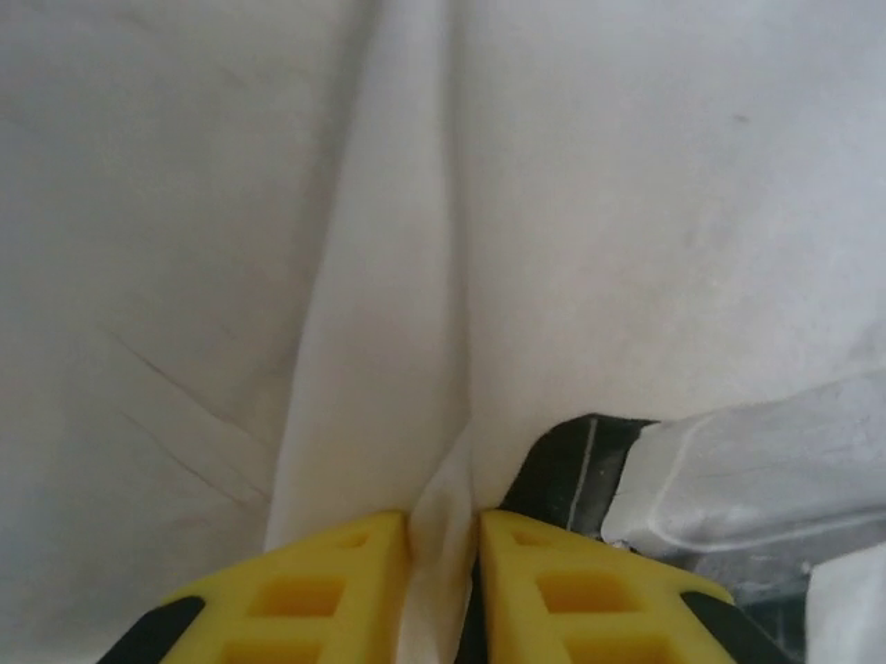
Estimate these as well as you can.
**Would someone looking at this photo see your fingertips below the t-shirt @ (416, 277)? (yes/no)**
yes

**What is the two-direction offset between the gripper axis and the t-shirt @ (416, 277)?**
left 0.4 centimeters; up 4.4 centimeters

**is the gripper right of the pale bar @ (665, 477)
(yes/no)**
no

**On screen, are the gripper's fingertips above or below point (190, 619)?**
above

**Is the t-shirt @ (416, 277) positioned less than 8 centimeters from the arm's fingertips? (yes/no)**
yes

